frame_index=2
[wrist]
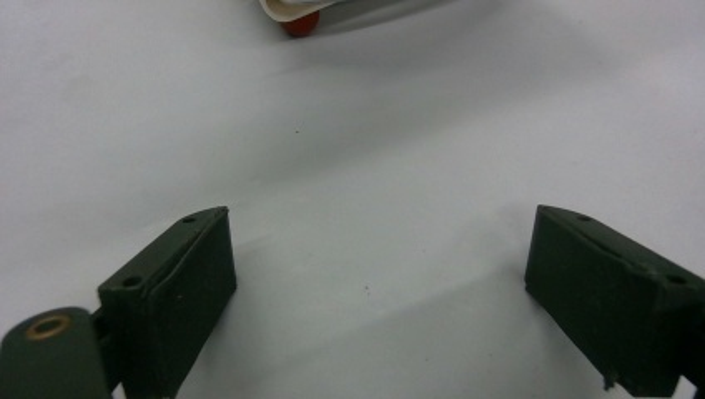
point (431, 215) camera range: 0.111 m
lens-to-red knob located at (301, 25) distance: 0.146 m
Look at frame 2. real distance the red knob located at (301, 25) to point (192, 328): 0.123 m
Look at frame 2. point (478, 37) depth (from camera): 0.152 m
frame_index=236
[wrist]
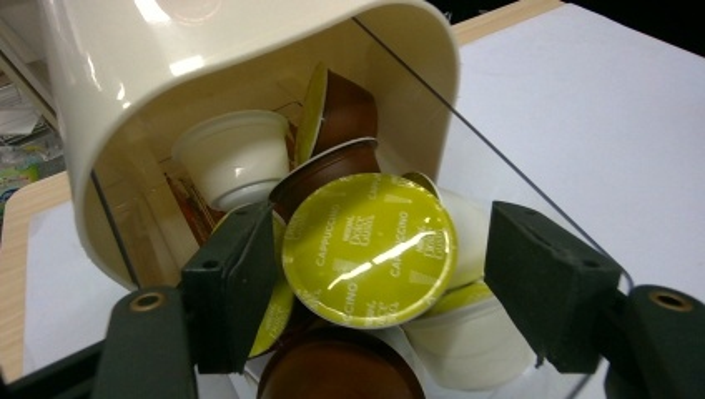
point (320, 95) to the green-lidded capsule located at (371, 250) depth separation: 0.062 m
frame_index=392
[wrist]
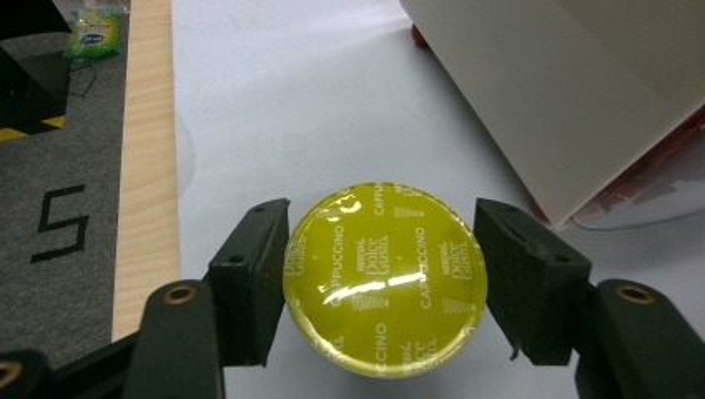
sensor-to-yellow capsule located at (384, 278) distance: 0.080 m
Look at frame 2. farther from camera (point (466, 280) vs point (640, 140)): point (640, 140)
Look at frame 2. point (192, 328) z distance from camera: 0.069 m
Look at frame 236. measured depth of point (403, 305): 0.082 m
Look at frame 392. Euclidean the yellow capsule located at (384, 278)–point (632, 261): 0.130 m
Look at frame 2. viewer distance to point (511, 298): 0.100 m
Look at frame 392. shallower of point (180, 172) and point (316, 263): point (316, 263)
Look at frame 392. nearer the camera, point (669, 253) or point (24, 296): point (669, 253)
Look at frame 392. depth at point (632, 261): 0.149 m
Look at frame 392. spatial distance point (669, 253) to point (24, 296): 1.059 m
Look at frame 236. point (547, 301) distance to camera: 0.073 m
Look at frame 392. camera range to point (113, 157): 0.952 m
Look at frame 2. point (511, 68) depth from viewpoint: 0.143 m
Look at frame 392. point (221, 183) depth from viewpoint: 0.168 m
